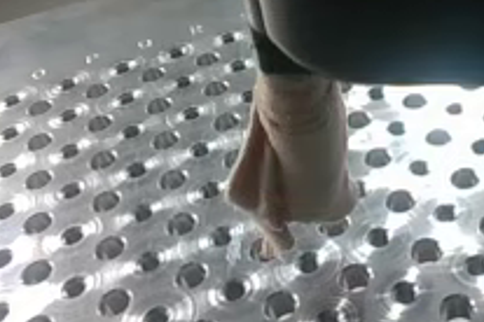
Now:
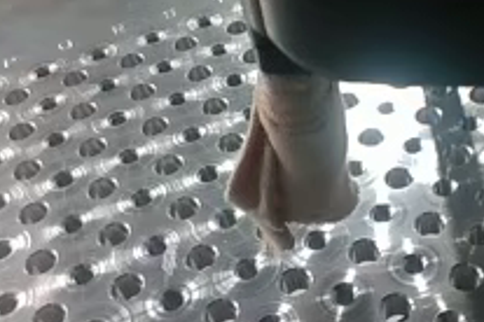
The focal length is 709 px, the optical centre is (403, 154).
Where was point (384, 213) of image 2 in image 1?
[448, 213]
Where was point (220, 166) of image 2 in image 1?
hidden
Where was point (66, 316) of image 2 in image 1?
[131, 301]
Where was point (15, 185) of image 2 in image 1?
[90, 174]
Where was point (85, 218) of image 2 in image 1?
[155, 207]
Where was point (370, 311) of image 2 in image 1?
[430, 311]
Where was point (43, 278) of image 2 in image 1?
[111, 264]
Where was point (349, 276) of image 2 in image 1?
[410, 275]
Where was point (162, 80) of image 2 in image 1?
[236, 78]
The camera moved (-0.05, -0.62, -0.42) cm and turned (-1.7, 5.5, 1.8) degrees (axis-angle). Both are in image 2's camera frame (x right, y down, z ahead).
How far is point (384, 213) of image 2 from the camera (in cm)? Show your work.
In image 1: (448, 213)
Lens distortion: small
Without the rotation = (448, 213) rotated by (1.7, -5.5, -1.8) degrees = (381, 191)
Parallax in y = 191 - 213 = -22 px
Pixels from centre = 191 - 154 = 37 px
Depth = (focal length * move down - pixels from centre * move ahead) / parallax = (709 * (-0.62) - 37 * (-0.42)) / (-22) = (-439.58 - (-15.54)) / (-22) = -424.04 / (-22) = 19.3 cm
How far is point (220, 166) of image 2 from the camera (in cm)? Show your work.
In image 1: hidden, so can't triangulate
Estimated depth ~ 21.9 cm
